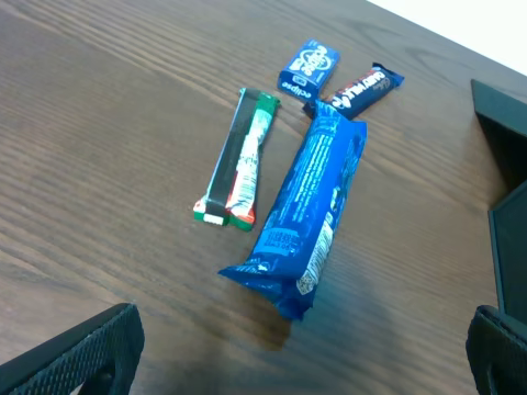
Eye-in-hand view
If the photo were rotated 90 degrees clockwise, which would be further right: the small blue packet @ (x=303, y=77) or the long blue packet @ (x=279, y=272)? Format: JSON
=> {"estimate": "the small blue packet"}
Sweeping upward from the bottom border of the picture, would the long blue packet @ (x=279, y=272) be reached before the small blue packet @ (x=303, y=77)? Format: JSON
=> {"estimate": "yes"}
